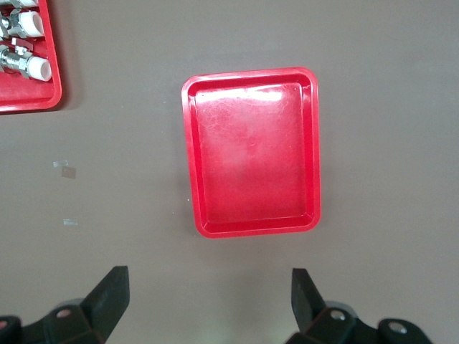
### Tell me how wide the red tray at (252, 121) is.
about 26.4 centimetres

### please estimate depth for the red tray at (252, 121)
about 57.3 centimetres

